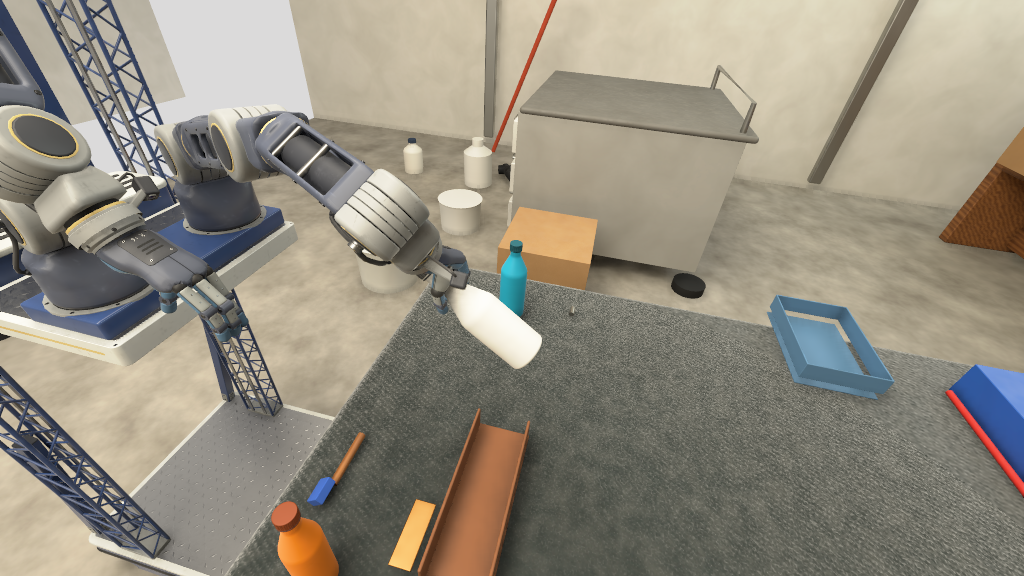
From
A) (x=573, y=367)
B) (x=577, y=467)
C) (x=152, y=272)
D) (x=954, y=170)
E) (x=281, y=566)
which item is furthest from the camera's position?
(x=954, y=170)

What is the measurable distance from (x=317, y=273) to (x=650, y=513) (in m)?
2.499

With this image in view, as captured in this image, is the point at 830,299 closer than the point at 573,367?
No

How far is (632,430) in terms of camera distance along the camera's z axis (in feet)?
3.104

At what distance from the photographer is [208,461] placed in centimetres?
148.0

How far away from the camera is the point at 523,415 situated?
3.150ft

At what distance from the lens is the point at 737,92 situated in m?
4.094

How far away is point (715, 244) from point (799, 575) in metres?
2.972

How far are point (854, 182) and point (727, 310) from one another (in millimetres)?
2983

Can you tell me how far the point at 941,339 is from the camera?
2565 mm

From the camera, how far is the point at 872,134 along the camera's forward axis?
402.9 cm

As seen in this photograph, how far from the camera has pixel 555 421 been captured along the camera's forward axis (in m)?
0.952

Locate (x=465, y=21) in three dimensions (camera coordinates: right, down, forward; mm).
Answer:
(-481, -2757, 4302)

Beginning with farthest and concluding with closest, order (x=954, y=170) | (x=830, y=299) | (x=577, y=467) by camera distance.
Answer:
(x=954, y=170)
(x=830, y=299)
(x=577, y=467)

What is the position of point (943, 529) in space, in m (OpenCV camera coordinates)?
(0.841, 0.471, 0.811)

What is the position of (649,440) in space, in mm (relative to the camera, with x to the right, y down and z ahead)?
(307, 340, 928)

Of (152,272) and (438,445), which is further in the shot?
(438,445)

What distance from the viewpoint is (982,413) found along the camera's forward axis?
1.008m

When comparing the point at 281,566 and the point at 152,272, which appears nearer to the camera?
the point at 152,272

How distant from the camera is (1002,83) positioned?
359.7 cm

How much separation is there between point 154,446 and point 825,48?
551.1cm

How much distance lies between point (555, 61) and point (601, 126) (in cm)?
245.3

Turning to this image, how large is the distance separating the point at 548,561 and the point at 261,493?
3.794 ft
